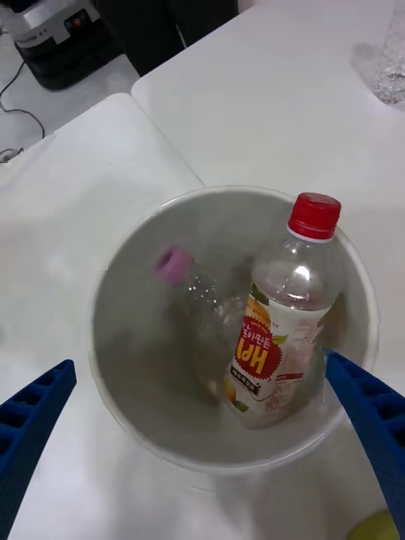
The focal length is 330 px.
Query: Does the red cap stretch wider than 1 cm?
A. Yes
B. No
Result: A
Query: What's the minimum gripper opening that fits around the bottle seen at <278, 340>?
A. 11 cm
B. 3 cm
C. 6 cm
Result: C
